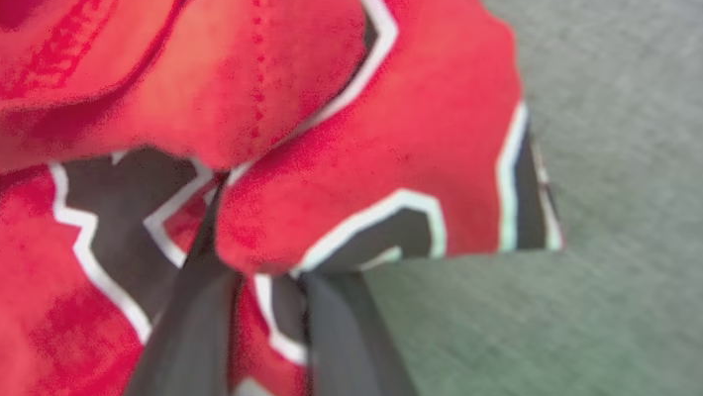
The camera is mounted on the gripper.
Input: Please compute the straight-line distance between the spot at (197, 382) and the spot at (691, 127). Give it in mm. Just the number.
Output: 101
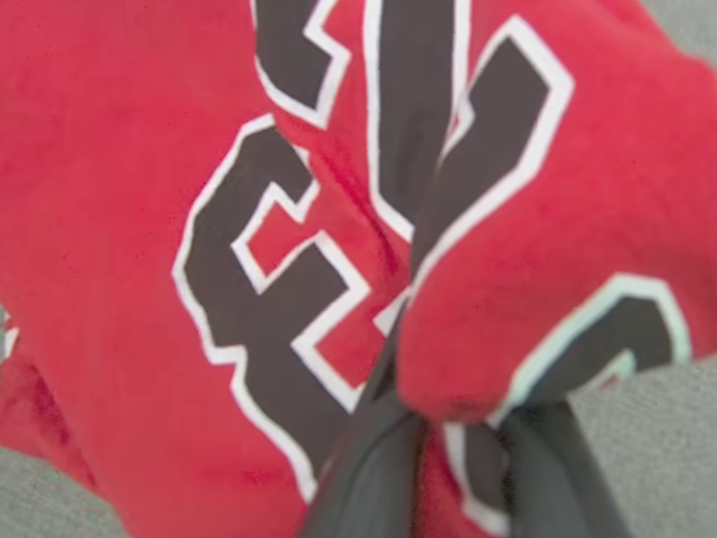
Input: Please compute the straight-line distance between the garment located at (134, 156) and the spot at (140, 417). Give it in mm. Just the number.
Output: 64
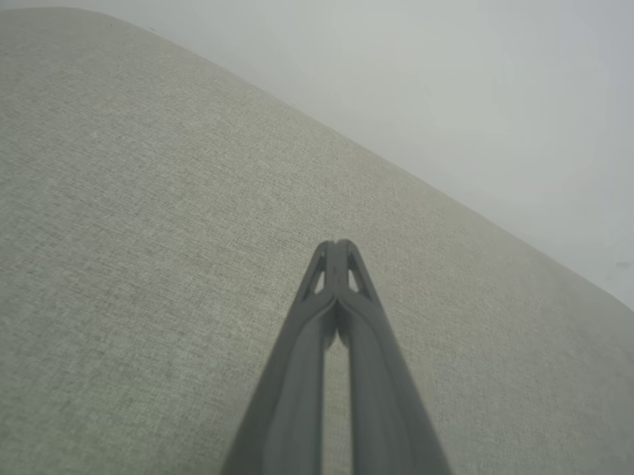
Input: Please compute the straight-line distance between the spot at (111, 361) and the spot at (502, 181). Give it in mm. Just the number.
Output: 689
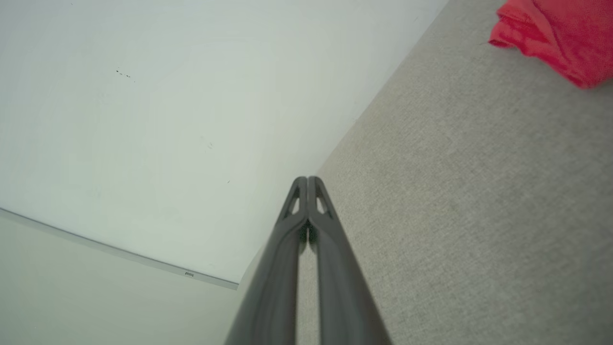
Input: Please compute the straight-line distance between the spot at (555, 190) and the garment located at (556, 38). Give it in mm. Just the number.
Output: 93
